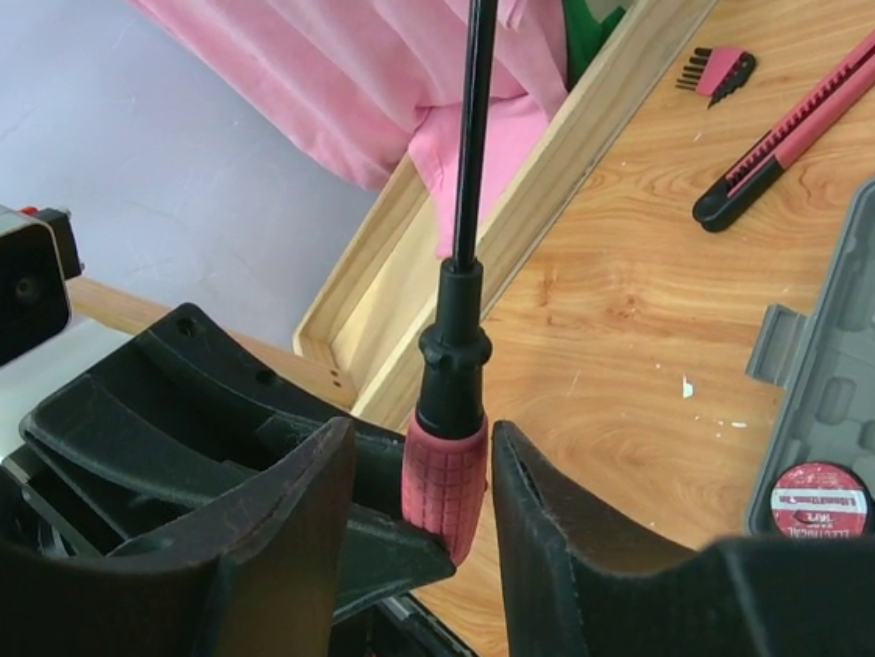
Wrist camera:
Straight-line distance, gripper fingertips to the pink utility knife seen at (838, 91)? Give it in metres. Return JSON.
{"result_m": 0.357}
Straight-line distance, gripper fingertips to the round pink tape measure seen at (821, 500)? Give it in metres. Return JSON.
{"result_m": 0.232}
